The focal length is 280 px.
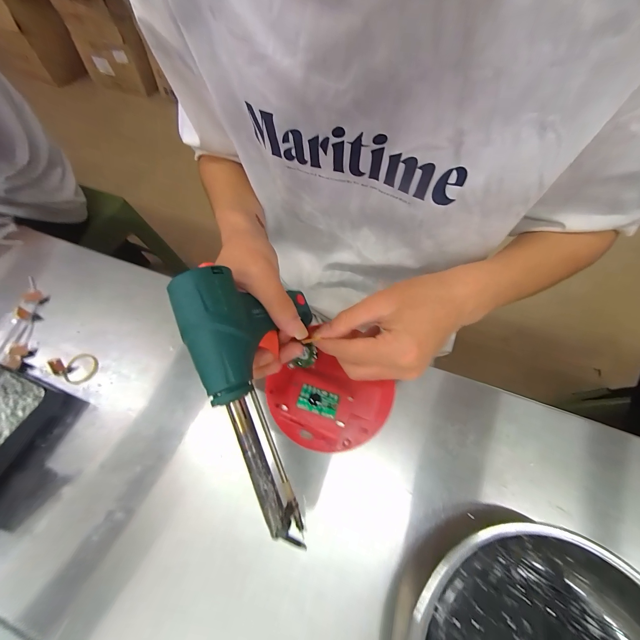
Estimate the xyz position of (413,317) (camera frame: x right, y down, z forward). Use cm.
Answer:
(7.3, -0.2, 21.3)

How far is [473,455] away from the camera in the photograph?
4.644 feet

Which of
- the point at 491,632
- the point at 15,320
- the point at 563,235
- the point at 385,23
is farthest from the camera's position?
the point at 15,320

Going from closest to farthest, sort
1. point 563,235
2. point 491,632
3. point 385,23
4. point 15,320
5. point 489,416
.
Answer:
1. point 385,23
2. point 491,632
3. point 563,235
4. point 15,320
5. point 489,416

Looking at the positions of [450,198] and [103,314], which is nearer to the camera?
[450,198]

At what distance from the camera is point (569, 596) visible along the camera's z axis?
20.2 centimetres

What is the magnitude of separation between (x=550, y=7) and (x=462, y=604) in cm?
37.4

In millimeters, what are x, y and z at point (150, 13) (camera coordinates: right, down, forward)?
(-138, -248, 223)

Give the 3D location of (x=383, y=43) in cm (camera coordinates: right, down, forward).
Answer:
(3.8, -16.6, 16.4)

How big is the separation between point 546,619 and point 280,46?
0.442 m

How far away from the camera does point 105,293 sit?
1.091 feet

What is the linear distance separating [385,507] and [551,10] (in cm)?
168.1

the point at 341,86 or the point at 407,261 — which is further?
the point at 407,261

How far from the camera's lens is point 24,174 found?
563 mm

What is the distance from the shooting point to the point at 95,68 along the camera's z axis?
161.8 cm

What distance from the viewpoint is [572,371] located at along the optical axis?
1.146m

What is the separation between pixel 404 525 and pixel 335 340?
147.8 cm

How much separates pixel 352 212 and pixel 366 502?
1.537 m

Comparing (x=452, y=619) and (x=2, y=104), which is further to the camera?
(x=2, y=104)

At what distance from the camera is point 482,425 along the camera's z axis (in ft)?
4.816

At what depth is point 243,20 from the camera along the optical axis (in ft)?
0.623

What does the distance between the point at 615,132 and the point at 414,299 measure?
6.99 inches

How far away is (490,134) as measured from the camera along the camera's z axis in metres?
0.192
